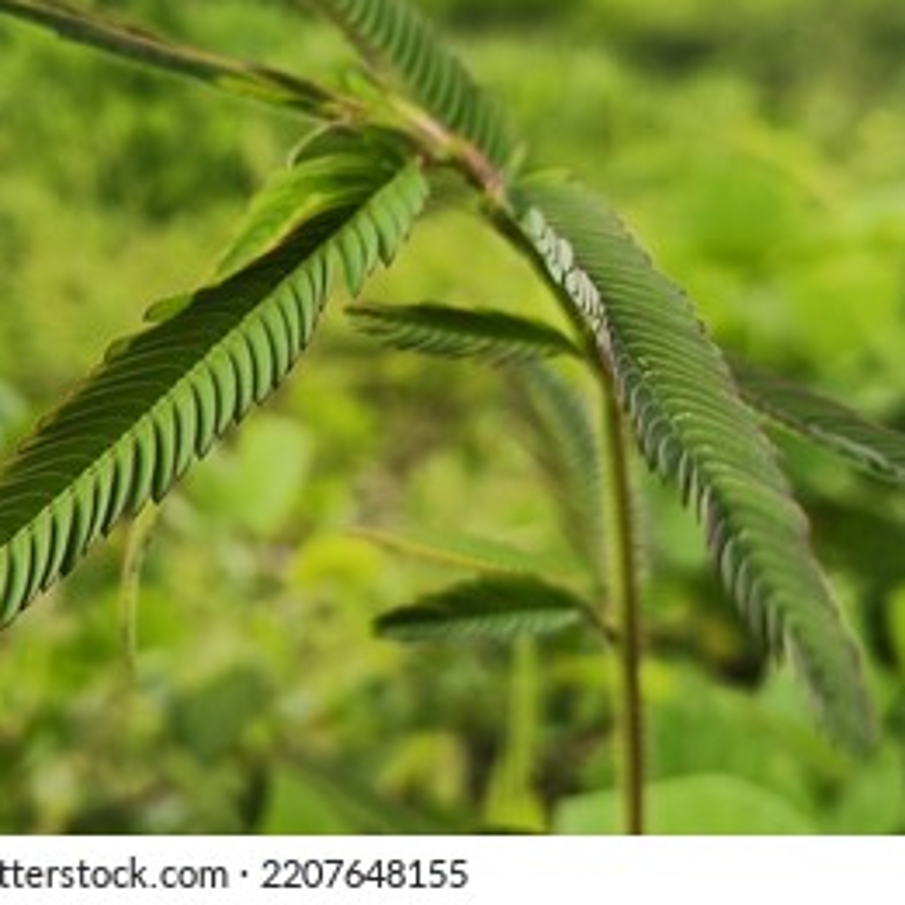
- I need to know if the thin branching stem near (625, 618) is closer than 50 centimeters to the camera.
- yes
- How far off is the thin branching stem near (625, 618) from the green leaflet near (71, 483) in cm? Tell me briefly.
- roughly 7.1 centimeters
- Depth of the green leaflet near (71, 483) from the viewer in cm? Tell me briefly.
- About 18.4 centimeters.
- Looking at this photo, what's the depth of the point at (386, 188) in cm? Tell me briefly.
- 19.9 centimeters.
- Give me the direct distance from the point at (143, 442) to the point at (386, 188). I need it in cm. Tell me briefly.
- Approximately 2.8 centimeters.
